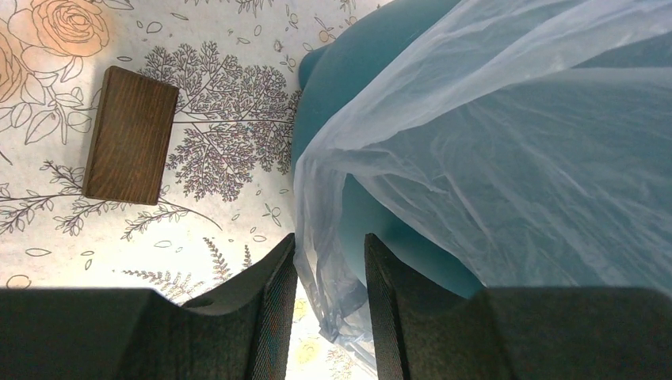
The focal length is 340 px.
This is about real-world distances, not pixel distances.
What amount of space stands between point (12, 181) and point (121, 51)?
0.07 meters

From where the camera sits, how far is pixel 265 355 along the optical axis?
78mm

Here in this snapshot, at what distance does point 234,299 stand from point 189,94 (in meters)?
0.14

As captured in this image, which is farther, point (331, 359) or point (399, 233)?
point (331, 359)

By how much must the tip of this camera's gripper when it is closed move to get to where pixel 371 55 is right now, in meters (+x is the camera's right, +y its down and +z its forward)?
(0.018, -0.084, 0.012)

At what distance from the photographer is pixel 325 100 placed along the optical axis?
177mm

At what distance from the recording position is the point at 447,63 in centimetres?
11.6

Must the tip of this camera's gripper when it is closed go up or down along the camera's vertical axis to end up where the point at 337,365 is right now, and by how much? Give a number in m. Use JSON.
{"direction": "down", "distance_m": 0.130}

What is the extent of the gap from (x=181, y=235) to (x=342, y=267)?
0.314 feet

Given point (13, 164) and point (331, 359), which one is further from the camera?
point (331, 359)

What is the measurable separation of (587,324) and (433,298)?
46 millimetres

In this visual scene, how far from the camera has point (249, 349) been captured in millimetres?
63

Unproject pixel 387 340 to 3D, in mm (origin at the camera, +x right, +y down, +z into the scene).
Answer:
(13, 38, 88)

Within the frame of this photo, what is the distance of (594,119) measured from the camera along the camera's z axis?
0.10m

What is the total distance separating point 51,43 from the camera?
14.4cm

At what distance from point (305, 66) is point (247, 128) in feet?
0.19

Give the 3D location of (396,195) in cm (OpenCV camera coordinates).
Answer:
(2.3, 0.1, 13.2)

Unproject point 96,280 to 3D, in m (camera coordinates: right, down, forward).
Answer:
(-0.118, 0.043, 0.165)

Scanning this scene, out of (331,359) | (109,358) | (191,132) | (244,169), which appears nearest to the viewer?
(109,358)

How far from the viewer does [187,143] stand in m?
0.19

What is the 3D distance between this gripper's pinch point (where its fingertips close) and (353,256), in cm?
1.7

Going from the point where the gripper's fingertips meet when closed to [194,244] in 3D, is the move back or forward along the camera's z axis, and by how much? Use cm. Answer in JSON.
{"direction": "forward", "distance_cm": 4.6}

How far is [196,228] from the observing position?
196mm

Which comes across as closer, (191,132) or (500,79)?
(500,79)

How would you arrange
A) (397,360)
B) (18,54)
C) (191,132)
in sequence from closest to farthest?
(397,360) → (18,54) → (191,132)

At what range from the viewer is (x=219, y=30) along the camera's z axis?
0.19m

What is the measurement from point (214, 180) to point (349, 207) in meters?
0.09
